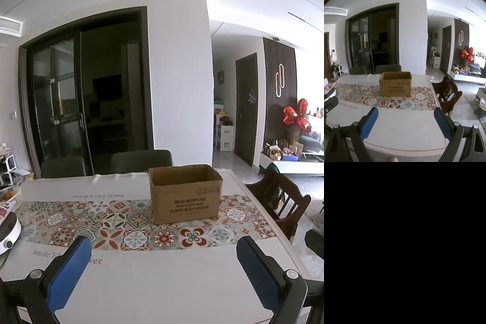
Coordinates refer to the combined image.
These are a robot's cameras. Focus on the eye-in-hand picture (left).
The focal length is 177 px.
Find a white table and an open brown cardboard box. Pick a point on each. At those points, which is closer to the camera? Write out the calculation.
White table: at (154, 281), depth: about 39.1 cm
Open brown cardboard box: at (185, 193), depth: about 54.0 cm
Compare the depths: 39.1 < 54.0
Answer: white table
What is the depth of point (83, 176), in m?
0.998
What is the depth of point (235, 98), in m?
3.225
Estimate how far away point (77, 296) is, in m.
0.337
